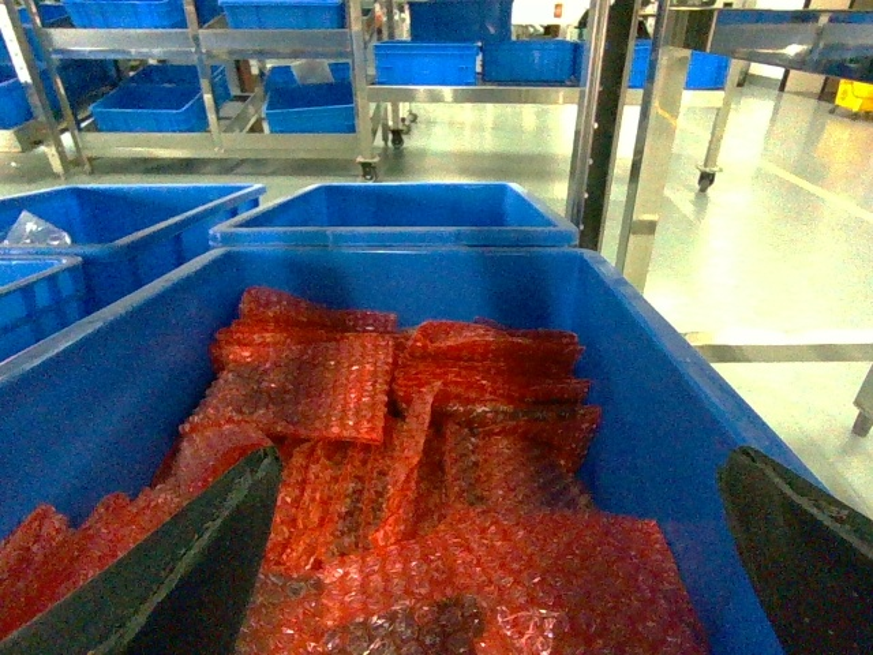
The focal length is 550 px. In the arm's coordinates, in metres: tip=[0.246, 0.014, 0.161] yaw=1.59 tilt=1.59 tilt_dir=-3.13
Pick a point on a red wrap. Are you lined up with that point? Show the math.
Red wrap: pixel (355, 395)
Spot straight below the gripper: below the picture
Error right in the picture ≈ -0.074 m
Error up in the picture ≈ 0.235 m
Picture right, in the arm's axes = (cos(yaw), sin(yaw)) = (cos(1.59), sin(1.59)) = (-0.019, 1.000)
Picture up, in the arm's axes = (-sin(yaw), cos(yaw)) = (-1.000, -0.019)
Move = error right × picture right + error up × picture up = -0.074 × (-0.019, 1.000) + 0.235 × (-1.000, -0.019) = (-0.234, -0.078) m
Target = tip + move = (0.246, 0.014) + (-0.234, -0.078) = (0.012, -0.064) m
Length of the move = √((-0.234)² + (-0.078)²) = 0.247 m
Lined up (within 0.02 m)? 0.247 ≥ 0.02, so no
